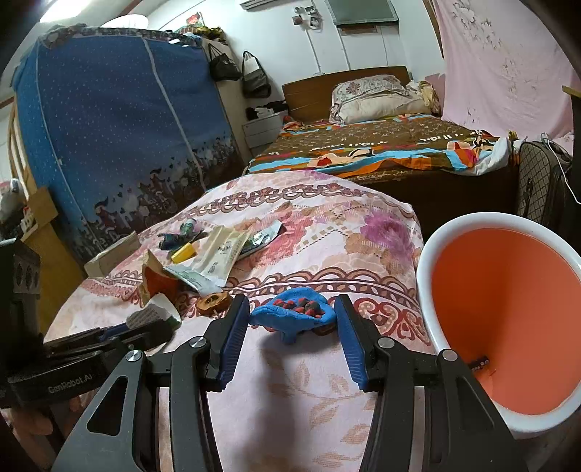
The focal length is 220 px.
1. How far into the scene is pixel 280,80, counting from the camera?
Around 81 in.
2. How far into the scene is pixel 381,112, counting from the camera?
Around 60 in.
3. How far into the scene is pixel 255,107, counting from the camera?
Around 86 in.
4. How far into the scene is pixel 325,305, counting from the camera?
Around 5 in.
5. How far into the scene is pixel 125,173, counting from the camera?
Around 31 in.
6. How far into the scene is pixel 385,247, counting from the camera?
Around 7 in.
